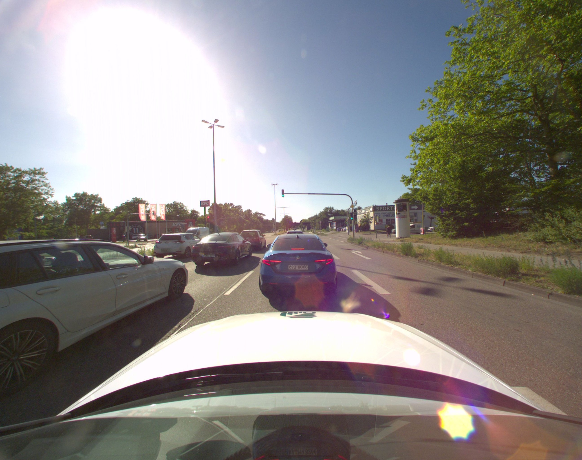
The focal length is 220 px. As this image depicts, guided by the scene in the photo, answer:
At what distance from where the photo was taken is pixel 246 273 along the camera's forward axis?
7.77 meters

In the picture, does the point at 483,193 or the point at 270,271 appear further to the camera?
the point at 483,193

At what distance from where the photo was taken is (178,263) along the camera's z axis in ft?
16.6

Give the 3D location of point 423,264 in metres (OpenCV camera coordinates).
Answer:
(5.54, 1.50, 9.40)

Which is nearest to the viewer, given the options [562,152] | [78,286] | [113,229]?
[78,286]

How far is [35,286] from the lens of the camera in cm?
236

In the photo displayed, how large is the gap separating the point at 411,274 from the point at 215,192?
2380 cm

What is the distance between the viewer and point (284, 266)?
4730mm

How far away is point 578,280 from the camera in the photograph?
446 cm

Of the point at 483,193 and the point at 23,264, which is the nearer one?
the point at 23,264

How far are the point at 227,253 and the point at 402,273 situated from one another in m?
6.56

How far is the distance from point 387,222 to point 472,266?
50993 millimetres

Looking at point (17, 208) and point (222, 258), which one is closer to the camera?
point (222, 258)

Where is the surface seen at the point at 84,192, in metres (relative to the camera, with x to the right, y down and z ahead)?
(-75.85, -12.72, 78.41)

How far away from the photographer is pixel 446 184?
1657cm

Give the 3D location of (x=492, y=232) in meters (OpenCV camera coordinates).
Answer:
(11.92, 0.25, 13.12)

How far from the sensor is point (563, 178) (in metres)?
10.5

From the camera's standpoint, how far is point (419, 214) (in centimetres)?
5487

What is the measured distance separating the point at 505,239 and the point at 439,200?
5.06 m

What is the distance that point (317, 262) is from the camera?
4699mm

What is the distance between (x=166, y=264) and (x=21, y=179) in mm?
29060

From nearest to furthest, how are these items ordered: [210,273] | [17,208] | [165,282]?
[165,282] → [210,273] → [17,208]

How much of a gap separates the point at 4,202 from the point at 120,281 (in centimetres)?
3218
